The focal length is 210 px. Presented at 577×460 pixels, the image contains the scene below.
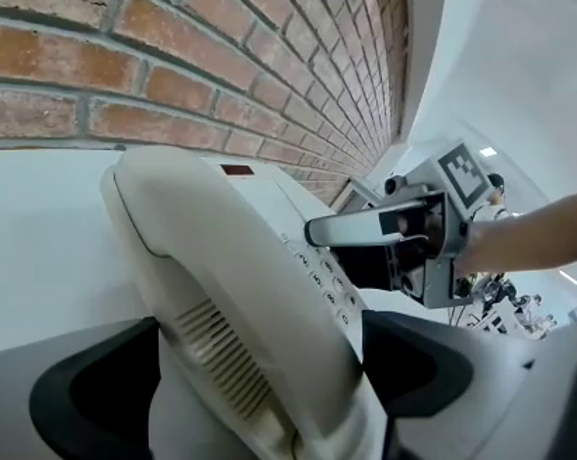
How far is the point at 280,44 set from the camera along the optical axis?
285 millimetres

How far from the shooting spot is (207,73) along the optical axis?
23.4cm

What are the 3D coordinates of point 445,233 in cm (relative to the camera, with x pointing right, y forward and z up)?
(13.6, 16.6, -0.5)

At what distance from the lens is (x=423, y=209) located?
0.19 meters

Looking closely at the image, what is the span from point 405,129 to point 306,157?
182.6 cm

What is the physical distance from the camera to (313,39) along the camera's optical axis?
334 mm

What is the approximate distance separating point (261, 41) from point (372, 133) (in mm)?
1241

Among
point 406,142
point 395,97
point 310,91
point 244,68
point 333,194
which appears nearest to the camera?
point 244,68

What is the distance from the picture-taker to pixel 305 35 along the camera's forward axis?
31.0 cm

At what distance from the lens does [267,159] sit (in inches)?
20.76

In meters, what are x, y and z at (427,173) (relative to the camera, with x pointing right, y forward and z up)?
(0.135, 0.186, 0.052)

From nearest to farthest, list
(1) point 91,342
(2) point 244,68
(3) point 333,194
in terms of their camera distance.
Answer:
(1) point 91,342, (2) point 244,68, (3) point 333,194

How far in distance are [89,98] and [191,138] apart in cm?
16.6

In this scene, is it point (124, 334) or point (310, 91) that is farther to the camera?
point (310, 91)

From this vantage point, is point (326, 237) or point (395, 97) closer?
point (326, 237)

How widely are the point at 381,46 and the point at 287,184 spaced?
60.5 cm

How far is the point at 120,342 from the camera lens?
0.06m

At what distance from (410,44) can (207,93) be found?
926 millimetres

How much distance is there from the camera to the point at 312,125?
1.916 feet

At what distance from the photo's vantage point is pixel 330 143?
0.81m

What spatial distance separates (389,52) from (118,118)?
3.008 ft

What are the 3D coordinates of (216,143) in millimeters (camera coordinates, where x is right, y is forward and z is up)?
(-128, 350, 157)

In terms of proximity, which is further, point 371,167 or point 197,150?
point 371,167
